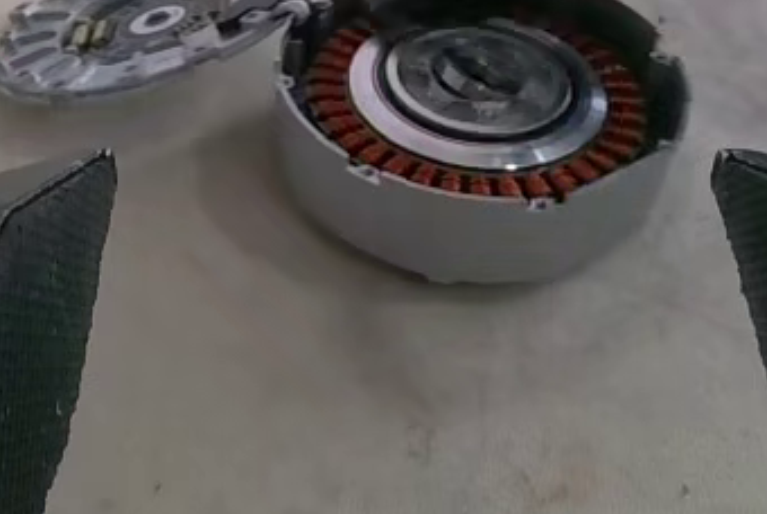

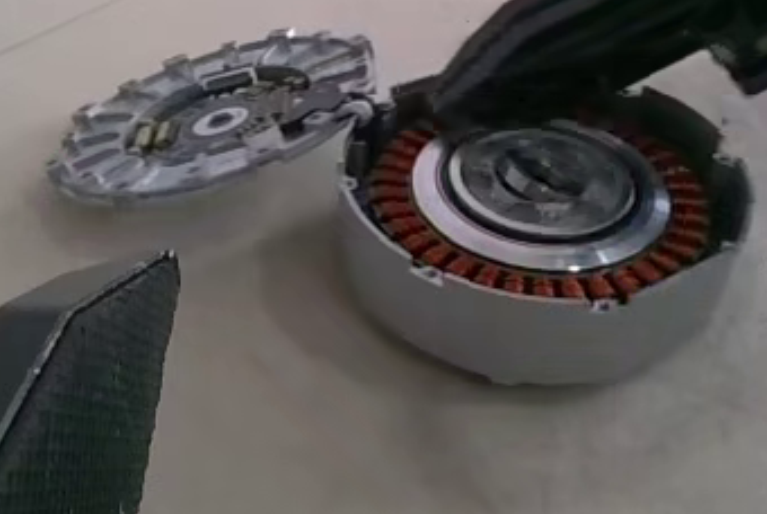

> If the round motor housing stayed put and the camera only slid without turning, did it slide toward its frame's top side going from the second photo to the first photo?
no
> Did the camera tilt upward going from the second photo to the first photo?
no
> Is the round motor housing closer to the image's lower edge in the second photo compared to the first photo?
yes
